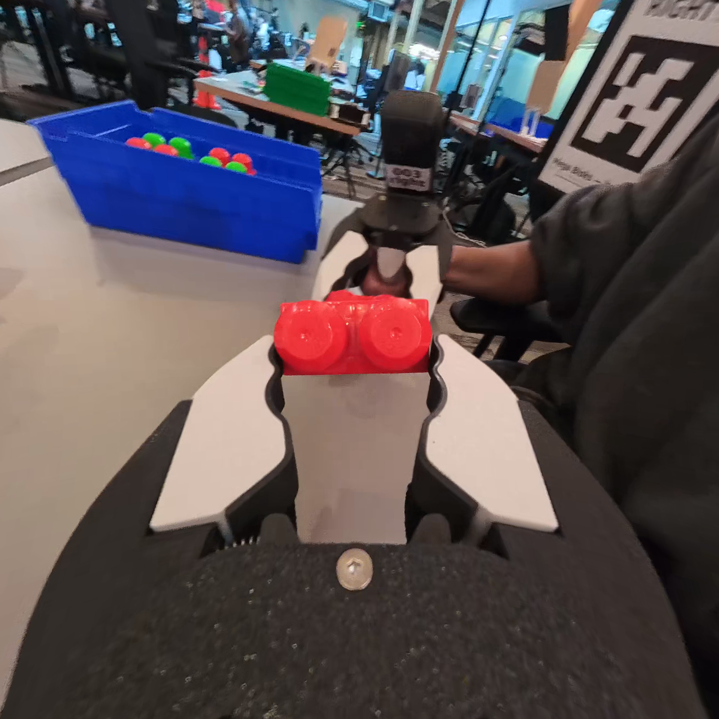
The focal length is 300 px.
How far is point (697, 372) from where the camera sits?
244 mm

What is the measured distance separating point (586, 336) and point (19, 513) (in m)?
0.512

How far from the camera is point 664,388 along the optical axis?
264 mm

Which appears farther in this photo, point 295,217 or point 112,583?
point 295,217

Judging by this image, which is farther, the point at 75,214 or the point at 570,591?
the point at 75,214

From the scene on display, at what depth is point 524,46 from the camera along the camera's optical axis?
80.63 inches

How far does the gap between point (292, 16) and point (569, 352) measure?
22.932 feet

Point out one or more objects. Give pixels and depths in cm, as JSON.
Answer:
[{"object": "black-and-white marker board", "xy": [638, 97], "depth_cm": 49.2}, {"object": "two-stud red block", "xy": [352, 340], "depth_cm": 11.8}, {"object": "green crate", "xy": [297, 89], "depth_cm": 136.1}]

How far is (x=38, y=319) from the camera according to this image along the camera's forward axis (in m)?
0.258

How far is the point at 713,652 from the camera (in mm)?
215

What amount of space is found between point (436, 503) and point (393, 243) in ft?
0.812

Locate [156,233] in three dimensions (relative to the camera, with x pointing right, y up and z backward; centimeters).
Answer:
(-26.0, 16.1, -38.6)

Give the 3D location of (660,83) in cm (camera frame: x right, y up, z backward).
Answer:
(46.7, 42.8, -46.8)

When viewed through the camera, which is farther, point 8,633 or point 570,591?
point 8,633

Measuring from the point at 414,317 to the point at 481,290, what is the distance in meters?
0.386

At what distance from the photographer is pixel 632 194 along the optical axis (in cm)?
34.4

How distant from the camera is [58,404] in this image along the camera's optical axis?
0.697ft

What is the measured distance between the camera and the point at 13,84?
2821mm
